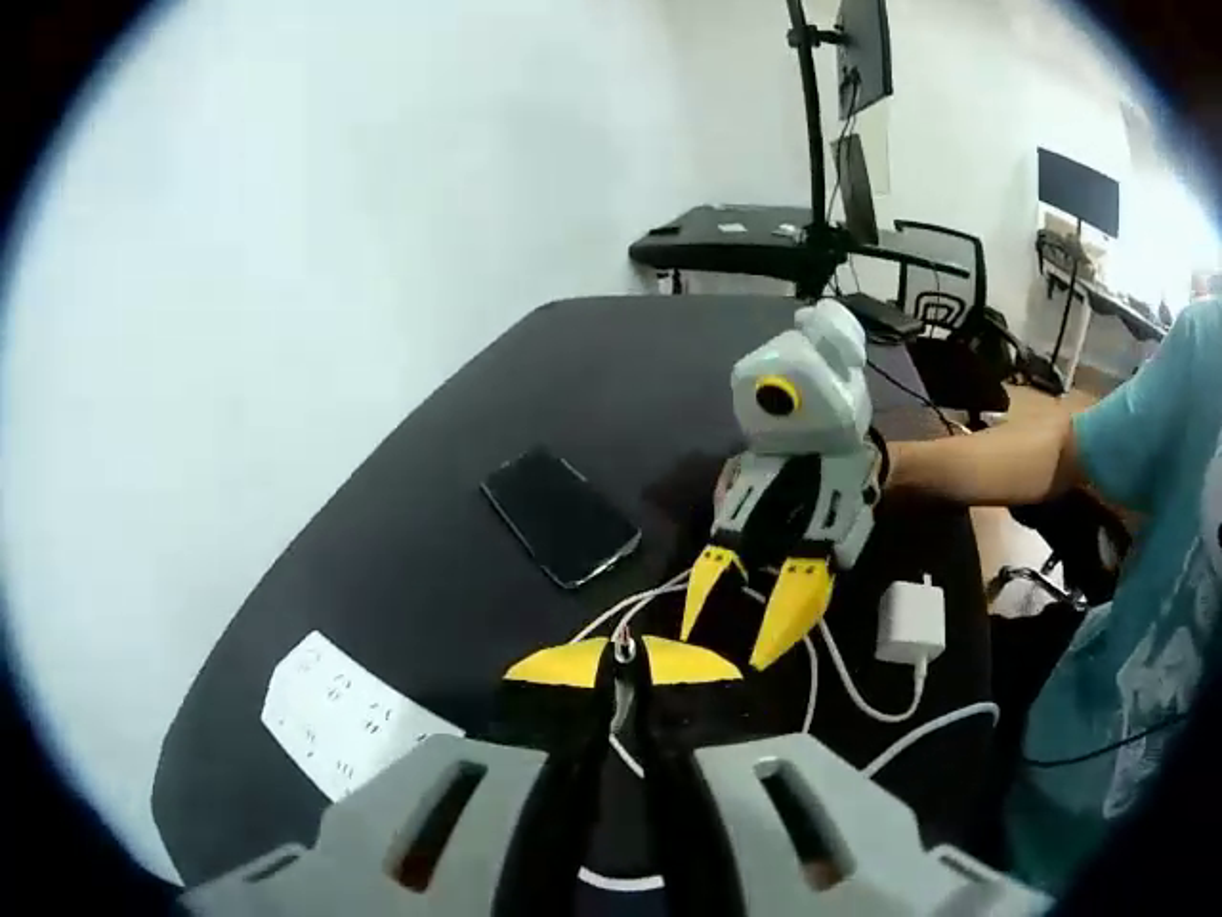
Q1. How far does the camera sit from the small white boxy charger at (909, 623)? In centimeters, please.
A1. Roughly 17.7 cm

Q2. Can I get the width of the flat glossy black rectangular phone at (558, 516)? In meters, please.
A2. Roughly 0.082 m

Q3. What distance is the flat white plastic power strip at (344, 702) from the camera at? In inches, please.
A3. Roughly 7.5 in

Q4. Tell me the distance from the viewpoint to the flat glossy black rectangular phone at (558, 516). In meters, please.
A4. Roughly 0.340 m

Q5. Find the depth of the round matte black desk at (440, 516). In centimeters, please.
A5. Roughly 36.4 cm

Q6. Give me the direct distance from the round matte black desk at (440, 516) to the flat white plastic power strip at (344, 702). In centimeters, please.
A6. Roughly 20.5 cm

